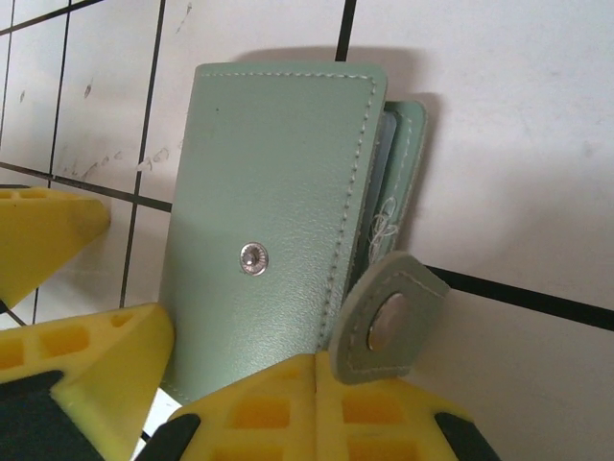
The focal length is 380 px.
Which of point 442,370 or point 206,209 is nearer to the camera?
point 442,370

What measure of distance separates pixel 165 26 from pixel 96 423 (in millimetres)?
155

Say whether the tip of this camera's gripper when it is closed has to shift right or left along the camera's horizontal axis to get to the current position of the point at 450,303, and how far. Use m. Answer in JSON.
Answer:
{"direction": "right", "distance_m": 0.032}

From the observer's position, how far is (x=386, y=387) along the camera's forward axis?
7.1 centimetres

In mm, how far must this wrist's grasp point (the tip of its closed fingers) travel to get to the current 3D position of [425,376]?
27

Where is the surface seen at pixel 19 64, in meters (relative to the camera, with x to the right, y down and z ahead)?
(-0.205, -0.121, 0.268)

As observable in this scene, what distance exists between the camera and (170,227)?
0.122m

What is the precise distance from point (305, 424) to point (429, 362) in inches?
1.77

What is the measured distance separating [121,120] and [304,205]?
0.135 metres

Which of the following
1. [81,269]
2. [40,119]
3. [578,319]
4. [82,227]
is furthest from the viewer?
[40,119]

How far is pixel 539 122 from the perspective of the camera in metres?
0.081

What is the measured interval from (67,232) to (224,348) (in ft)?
0.395

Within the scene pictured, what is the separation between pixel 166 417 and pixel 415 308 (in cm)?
12.6

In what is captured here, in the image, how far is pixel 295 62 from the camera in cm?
9.7

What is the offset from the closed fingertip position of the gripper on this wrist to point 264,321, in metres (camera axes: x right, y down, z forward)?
(-0.013, -0.012, 0.006)

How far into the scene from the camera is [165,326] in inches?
4.45

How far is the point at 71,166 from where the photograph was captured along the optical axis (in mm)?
214

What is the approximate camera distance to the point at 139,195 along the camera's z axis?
0.172m

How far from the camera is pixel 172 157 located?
6.21 inches

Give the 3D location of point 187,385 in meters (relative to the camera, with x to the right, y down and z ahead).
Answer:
(-0.036, 0.045, 0.113)

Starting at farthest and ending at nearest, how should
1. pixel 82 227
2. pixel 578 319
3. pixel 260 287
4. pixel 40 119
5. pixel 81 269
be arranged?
pixel 40 119 > pixel 81 269 > pixel 82 227 > pixel 260 287 > pixel 578 319

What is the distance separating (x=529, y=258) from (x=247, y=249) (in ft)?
0.222

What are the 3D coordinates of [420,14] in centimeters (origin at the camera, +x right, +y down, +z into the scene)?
(3.0, -5.7, 9.7)

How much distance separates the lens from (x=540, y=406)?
7.9cm

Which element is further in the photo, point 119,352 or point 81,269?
point 81,269

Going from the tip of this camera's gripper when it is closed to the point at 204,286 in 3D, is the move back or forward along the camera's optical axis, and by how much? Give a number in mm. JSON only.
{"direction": "forward", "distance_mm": 18}

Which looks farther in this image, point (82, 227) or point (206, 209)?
point (82, 227)
